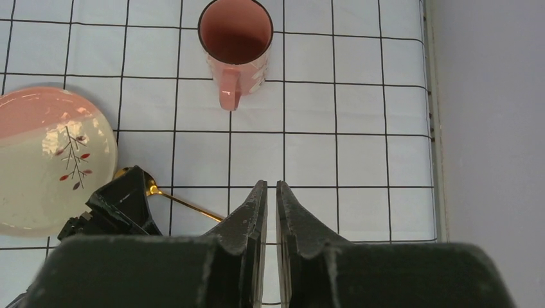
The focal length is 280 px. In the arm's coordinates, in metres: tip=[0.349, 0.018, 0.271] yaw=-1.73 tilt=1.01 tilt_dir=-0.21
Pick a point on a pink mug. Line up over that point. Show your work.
Pink mug: pixel (234, 38)
Going straight down, the gripper lands at: (259, 186)
Offset right in the image ≈ -0.036 m
Offset up in the image ≈ 0.203 m
Image right, in the arm's axes = (cos(yaw), sin(yaw)) = (cos(-1.73), sin(-1.73)) = (-0.159, -0.987)
Image up, in the arm's axes = (-sin(yaw), cos(yaw)) = (0.987, -0.159)
Move = offset right × image right + offset up × image up = -0.036 × (-0.159, -0.987) + 0.203 × (0.987, -0.159) = (0.206, 0.003) m
New position = tip + move = (0.349, 0.018) + (0.206, 0.003) = (0.555, 0.021) m
Distance to move = √(0.206² + 0.003²) = 0.206 m
Lined up before moving (within 0.02 m)? 0.206 ≥ 0.02, so no
